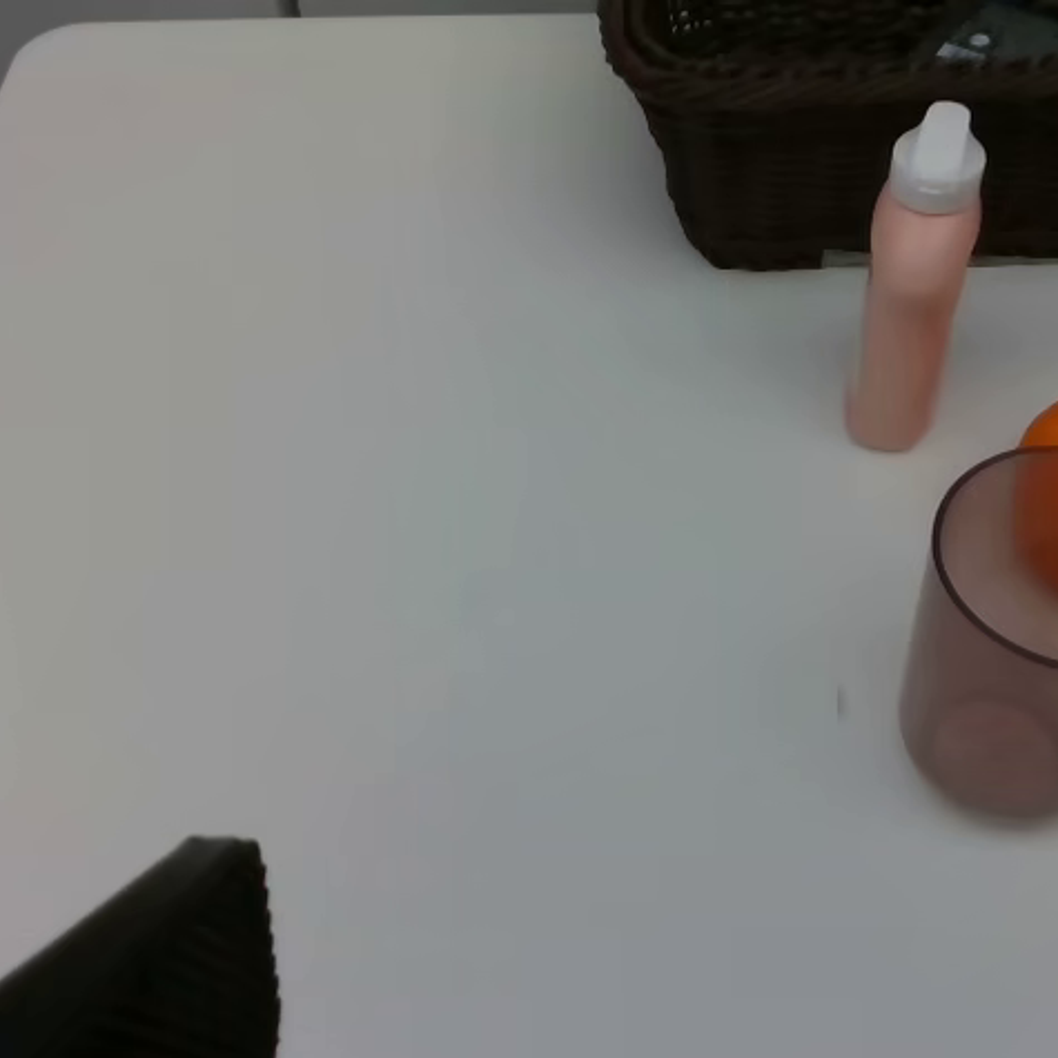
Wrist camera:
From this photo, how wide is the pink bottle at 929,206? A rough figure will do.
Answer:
3 centimetres
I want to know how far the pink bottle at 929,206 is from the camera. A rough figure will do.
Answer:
41 centimetres
